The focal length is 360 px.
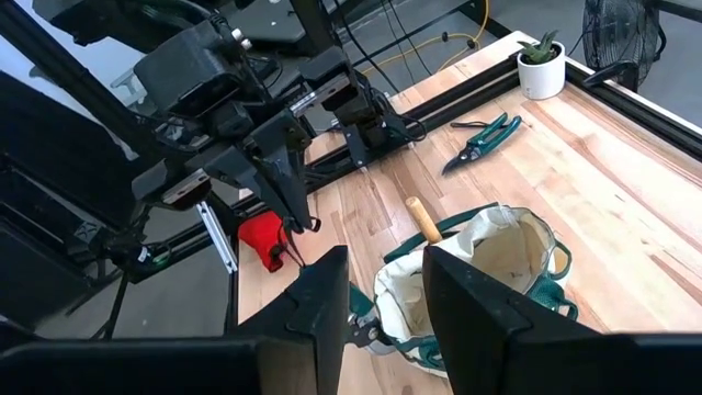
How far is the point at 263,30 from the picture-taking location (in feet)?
3.92

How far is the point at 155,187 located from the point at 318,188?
0.51 m

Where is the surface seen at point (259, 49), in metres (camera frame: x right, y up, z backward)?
(-0.337, 0.501, -1.205)

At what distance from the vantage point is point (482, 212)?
15.54 inches

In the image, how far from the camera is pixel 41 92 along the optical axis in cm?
257.0

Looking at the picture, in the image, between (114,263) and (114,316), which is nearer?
(114,263)

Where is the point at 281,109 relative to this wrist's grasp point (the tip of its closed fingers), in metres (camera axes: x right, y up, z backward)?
(-0.068, 0.084, -0.155)

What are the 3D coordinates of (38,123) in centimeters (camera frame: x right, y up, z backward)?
(-219.8, 50.6, -241.8)

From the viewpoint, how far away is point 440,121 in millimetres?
726

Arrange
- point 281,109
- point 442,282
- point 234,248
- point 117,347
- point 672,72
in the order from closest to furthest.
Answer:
point 117,347, point 442,282, point 281,109, point 234,248, point 672,72

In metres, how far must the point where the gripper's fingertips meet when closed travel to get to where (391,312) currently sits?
0.29

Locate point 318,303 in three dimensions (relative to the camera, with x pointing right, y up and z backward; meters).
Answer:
(-0.008, -0.021, -0.069)

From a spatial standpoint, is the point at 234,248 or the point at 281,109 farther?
the point at 234,248

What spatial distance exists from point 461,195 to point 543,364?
56.3cm

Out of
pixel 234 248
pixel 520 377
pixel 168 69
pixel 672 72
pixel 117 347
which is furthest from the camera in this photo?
pixel 672 72

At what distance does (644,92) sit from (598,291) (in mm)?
1664

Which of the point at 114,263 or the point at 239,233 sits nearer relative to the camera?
the point at 239,233

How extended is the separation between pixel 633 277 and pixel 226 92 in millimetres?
479

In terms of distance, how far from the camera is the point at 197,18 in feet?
0.85

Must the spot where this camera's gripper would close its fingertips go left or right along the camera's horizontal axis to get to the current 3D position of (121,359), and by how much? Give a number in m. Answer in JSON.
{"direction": "left", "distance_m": 0.034}

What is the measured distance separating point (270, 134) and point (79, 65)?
0.48 m

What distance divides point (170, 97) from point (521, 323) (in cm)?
22.2

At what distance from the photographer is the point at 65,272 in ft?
7.78

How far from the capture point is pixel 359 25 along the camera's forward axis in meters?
3.39

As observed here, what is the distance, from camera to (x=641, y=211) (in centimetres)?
45.7

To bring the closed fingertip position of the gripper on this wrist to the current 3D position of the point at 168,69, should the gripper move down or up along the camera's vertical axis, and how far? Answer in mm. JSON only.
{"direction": "up", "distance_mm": 95}

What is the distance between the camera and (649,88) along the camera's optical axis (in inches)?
63.06
